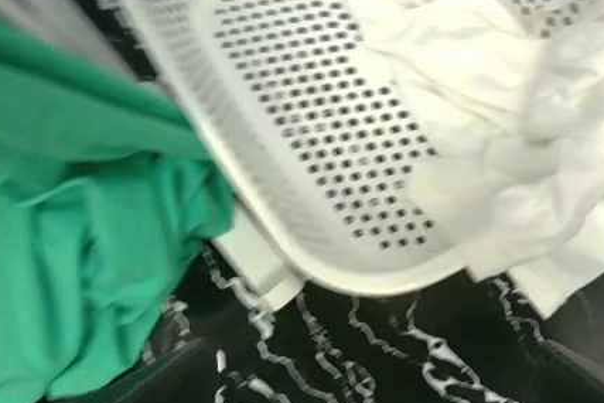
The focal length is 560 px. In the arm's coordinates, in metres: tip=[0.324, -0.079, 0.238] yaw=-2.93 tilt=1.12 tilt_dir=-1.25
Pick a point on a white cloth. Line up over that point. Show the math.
White cloth: at (558, 129)
Going straight down, the gripper lands at: (447, 391)
Offset right in the picture: about 0.072 m
Offset up in the picture: about 0.135 m
Picture right, in the arm's axes = (cos(yaw), sin(yaw)) = (cos(-2.93), sin(-2.93)) = (-0.978, -0.210)
Picture up, in the arm's axes = (-sin(yaw), cos(yaw)) = (0.210, -0.978)
Move = offset right * picture right + offset up * picture up = 0.072 * (-0.978, -0.210) + 0.135 * (0.210, -0.978) = (-0.042, -0.147) m
Target = tip + move = (0.324, -0.079) + (-0.042, -0.147) = (0.282, -0.226) m
Distance to move = sqrt((-0.042)^2 + (-0.147)^2) = 0.153 m
Lined up before moving (within 0.02 m)? 0.153 >= 0.02, so no
